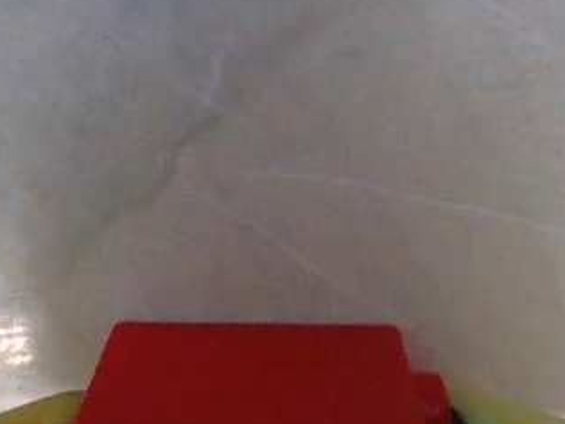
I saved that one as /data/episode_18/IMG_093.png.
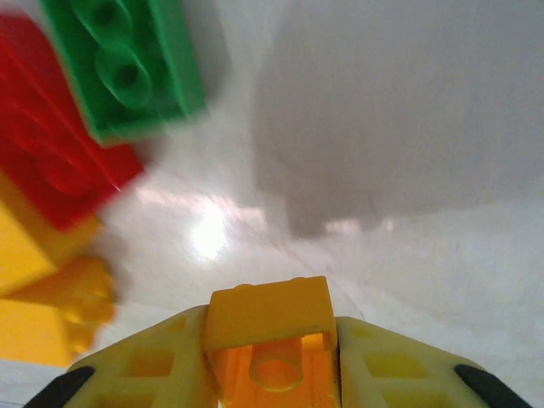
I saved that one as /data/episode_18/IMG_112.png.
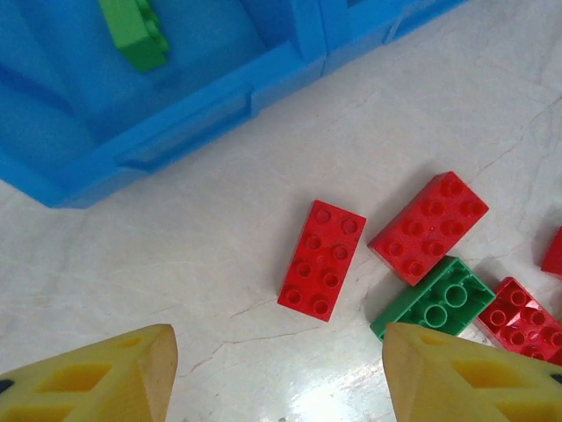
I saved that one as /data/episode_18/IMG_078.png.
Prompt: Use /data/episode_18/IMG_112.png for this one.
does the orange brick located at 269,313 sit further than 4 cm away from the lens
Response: Yep

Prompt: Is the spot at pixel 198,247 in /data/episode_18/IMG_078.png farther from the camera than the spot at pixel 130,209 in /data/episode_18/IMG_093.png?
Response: Yep

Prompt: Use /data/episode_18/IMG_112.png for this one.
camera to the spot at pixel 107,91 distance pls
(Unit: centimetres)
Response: About 10.1 cm

